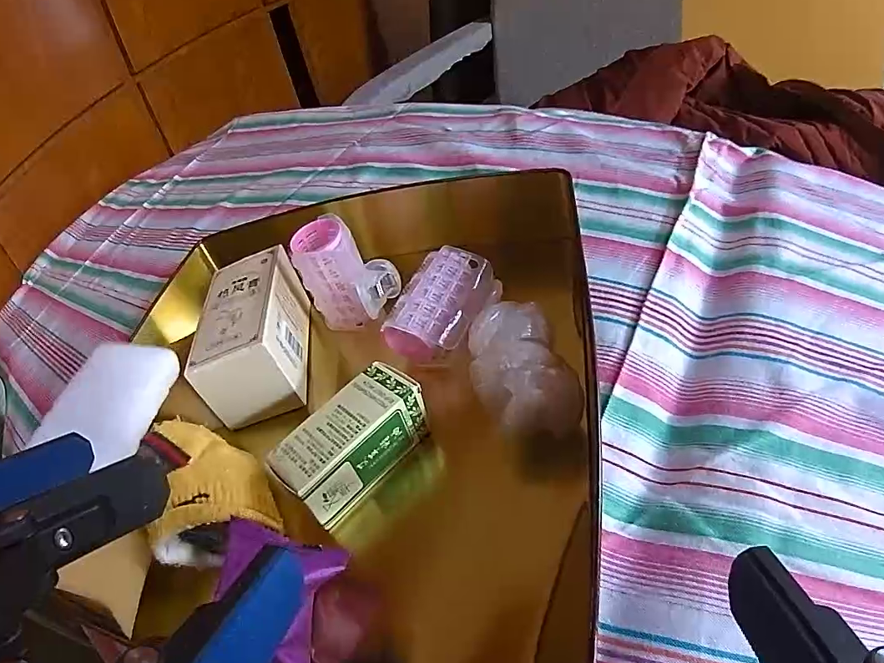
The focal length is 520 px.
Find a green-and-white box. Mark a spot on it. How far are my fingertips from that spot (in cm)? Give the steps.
Where the fingertips would meet: at (518, 540), depth ≈ 12.9 cm
Green-and-white box: at (371, 426), depth ≈ 20.8 cm
Ahead = object depth - fingertip depth = 20.8 - 12.9 = 7.9 cm
Right of the fingertips ≈ -6.0 cm
Down from the fingertips ≈ -2.5 cm
Distance = sqrt(ahead^2 + right^2 + down^2) = sqrt(7.9^2 + (-6.0)^2 + (-2.5)^2) = 10.2 cm
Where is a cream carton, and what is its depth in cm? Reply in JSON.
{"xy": [250, 346], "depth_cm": 22.6}
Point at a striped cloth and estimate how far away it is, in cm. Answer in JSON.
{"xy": [792, 324], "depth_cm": 25.4}
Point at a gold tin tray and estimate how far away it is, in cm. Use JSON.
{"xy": [477, 543], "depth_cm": 20.8}
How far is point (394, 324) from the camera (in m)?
0.249
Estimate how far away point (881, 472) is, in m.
0.196
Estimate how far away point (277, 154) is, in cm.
51.6
